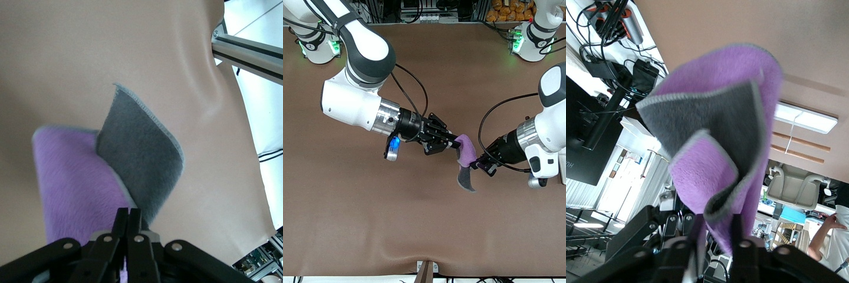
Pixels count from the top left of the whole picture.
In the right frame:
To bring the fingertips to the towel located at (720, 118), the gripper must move 0.1 in right, 3.0 in up and 0.6 in forward.
